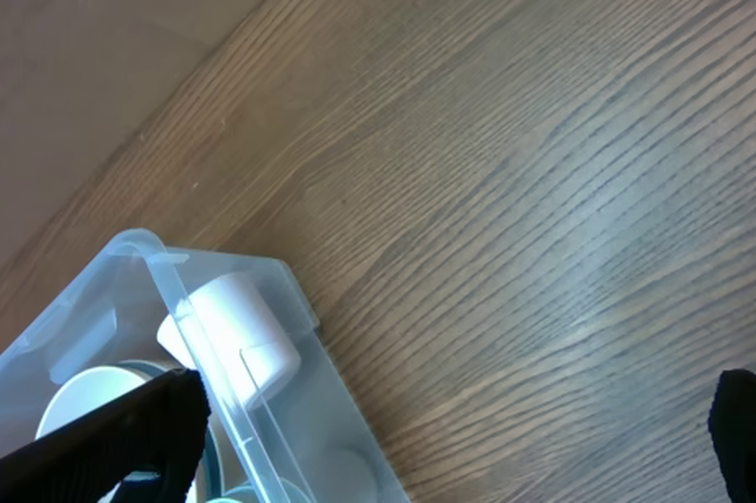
> Is the container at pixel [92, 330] less than 50cm away from the gripper tips or not? Answer yes or no.
yes
